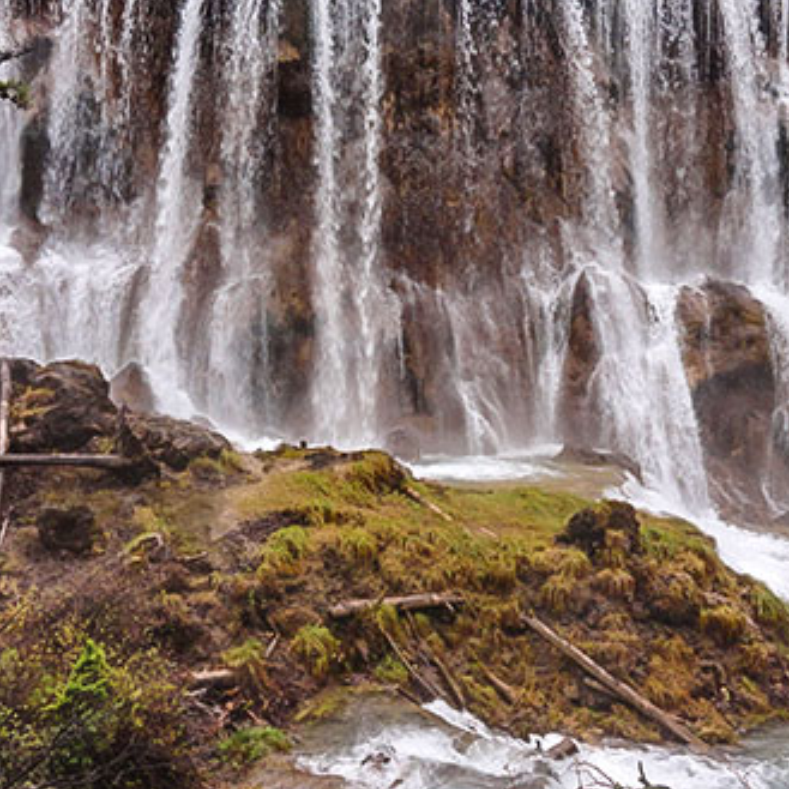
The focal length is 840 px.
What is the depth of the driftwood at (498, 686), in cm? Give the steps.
Opposite edges: (482, 665), (517, 704)
True span ≈ 36.5 cm
Span in pixels = √((517 - 482)² + (704 - 665)²) = 52 px
Distance = focal length × true span / span in pixels = 840 × 36.5 / 52 = 589.6 cm
